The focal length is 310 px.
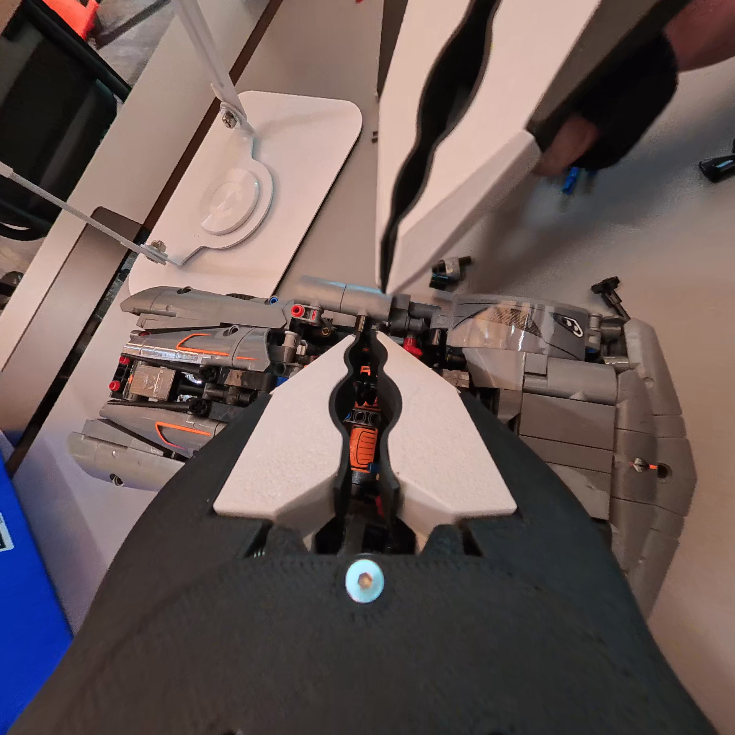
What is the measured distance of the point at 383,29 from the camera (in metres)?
0.104

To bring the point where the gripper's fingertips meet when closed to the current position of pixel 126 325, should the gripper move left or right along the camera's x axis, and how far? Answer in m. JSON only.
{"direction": "left", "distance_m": 0.224}

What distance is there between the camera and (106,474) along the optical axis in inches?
6.52

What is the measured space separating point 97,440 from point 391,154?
0.199m

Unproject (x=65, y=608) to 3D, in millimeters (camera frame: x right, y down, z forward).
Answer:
(-234, 187, 239)

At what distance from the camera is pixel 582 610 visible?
0.161 feet

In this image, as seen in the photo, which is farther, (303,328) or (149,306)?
(149,306)

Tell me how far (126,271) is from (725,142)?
45.3cm

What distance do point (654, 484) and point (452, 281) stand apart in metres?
0.136

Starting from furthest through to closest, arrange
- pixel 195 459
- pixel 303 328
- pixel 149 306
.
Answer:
pixel 149 306, pixel 303 328, pixel 195 459

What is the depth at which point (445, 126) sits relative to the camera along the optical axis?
4.25 inches

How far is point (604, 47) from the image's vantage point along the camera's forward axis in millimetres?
69

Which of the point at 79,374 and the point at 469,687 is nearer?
the point at 469,687

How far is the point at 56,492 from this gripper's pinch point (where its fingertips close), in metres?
0.323

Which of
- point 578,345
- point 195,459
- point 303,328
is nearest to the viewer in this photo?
point 195,459

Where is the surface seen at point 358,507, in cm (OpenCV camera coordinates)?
(-0.4, 5.9, 13.0)

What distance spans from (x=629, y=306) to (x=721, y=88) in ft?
0.432

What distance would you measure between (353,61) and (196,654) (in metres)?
0.372

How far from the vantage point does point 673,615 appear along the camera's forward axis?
130 mm

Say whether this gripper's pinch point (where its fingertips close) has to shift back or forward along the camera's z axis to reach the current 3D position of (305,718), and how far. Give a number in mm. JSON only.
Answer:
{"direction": "back", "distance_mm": 115}

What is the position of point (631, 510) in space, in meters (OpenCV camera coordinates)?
(0.091, 0.049, 0.106)

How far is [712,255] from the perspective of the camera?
15.2 centimetres

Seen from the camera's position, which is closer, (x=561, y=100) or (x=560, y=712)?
(x=560, y=712)

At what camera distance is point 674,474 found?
107 mm

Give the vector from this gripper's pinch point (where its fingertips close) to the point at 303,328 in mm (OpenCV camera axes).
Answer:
(-32, -4, 3)

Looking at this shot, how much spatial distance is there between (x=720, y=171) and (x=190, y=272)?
34.9 cm

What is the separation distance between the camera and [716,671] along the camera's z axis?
12.2 centimetres
